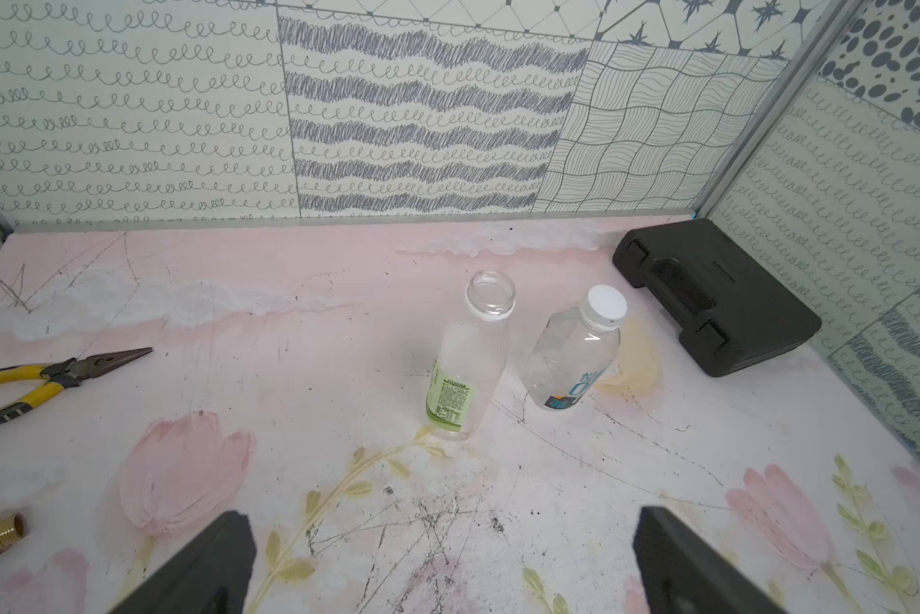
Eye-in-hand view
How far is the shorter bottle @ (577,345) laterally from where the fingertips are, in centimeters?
right: 13.4 centimetres

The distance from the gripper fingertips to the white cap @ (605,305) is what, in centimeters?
32.4 centimetres

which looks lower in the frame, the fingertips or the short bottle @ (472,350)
the fingertips

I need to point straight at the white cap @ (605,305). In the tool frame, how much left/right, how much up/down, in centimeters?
right: 15.1 centimetres and down: 8.6 centimetres

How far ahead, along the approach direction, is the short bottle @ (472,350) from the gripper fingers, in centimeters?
21.9 centimetres

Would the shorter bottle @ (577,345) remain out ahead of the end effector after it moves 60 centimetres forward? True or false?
false

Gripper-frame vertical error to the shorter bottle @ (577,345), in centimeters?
down: 13.2 centimetres

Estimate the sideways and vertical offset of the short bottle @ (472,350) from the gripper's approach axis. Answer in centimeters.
right: 2.4 centimetres and down: 9.7 centimetres

